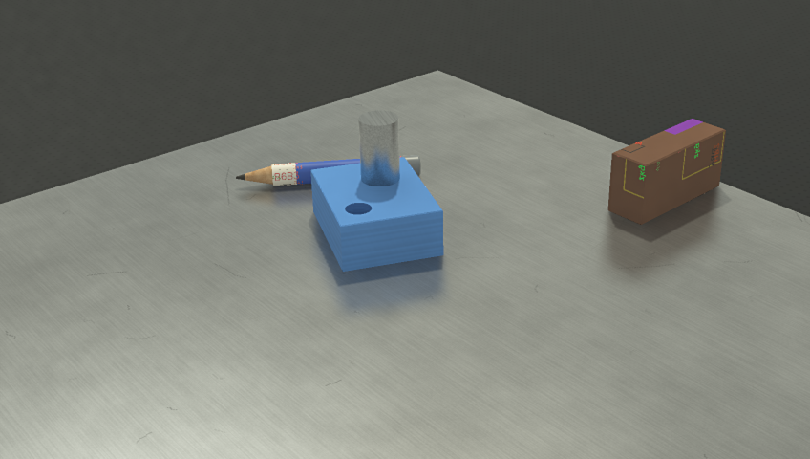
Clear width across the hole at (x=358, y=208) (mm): 15
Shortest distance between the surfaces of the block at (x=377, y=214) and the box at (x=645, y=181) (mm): 109
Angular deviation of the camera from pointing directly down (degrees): 62
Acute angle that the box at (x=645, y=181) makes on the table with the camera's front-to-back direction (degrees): 50
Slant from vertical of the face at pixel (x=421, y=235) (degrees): 0
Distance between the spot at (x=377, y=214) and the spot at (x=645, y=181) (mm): 154
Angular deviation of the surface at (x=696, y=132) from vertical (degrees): 90
